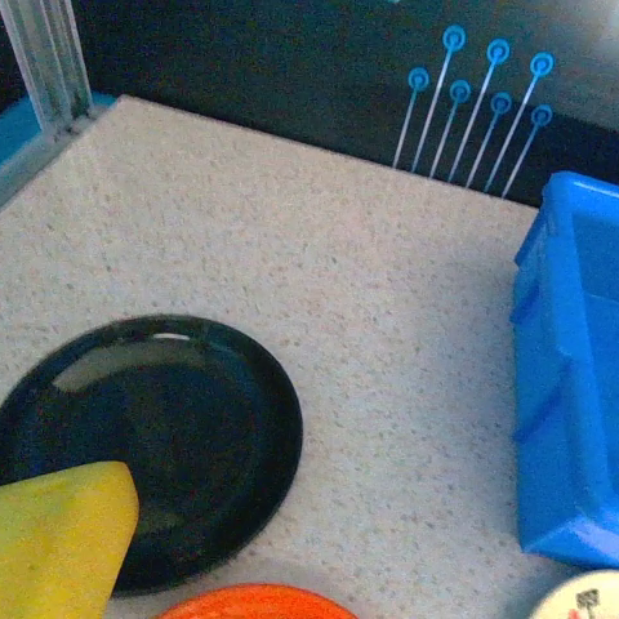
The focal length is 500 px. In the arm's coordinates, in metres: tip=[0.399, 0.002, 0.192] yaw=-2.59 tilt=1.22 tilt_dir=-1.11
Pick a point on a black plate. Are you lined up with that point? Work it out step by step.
Black plate: at (143, 445)
Where the gripper would land if it went straight down: below the picture
Error right in the picture ≈ -0.088 m
Error up in the picture ≈ 0.086 m
Picture right, in the arm's axes = (cos(yaw), sin(yaw)) = (cos(-2.59), sin(-2.59)) = (-0.852, -0.524)
Picture up, in the arm's axes = (-sin(yaw), cos(yaw)) = (0.524, -0.852)
Move = error right · picture right + error up · picture up = -0.088 · (-0.852, -0.524) + 0.086 · (0.524, -0.852) = (0.120, -0.027) m
New position = tip + move = (0.399, 0.002) + (0.120, -0.027) = (0.519, -0.025) m
Length of the move = √(0.120² + (-0.027)²) = 0.123 m
Lined up (within 0.02 m)? 0.123 ≥ 0.02, so no
